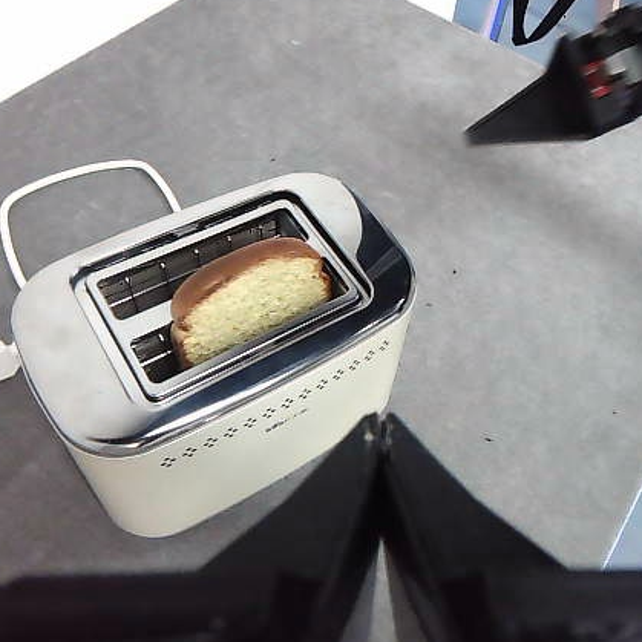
Across, is the bread bigger than 3cm? Return a boolean.
true
How long is the bread physically? No need to be exact.
Roughly 10cm.
What would you say the width of the toaster is? No need to be exact.
Around 25cm across.
